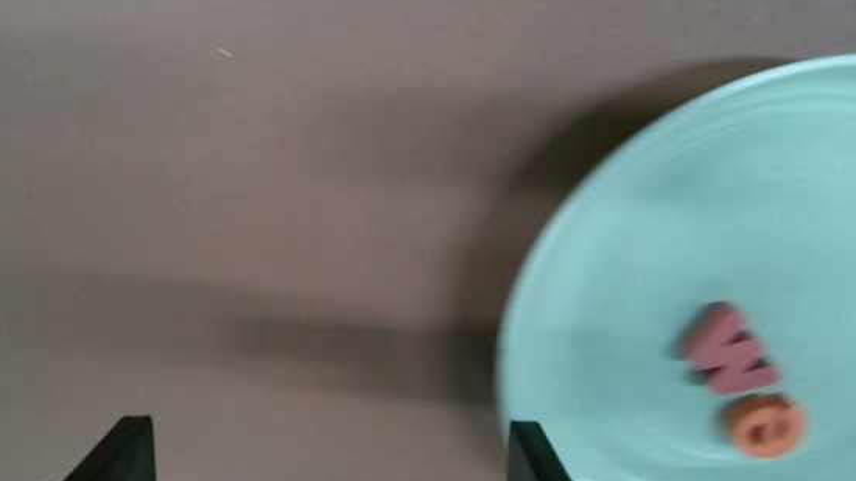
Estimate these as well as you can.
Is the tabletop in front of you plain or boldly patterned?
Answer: Plain
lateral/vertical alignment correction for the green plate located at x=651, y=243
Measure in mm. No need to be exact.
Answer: right by 106mm, up by 44mm
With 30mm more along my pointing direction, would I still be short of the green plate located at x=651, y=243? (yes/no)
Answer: yes
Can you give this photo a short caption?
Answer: Two small pieces on a turquoise plate
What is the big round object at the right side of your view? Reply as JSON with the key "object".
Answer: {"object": "plate"}
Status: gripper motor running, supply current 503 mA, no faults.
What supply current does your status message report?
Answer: The supply current is reported as 503 mA.
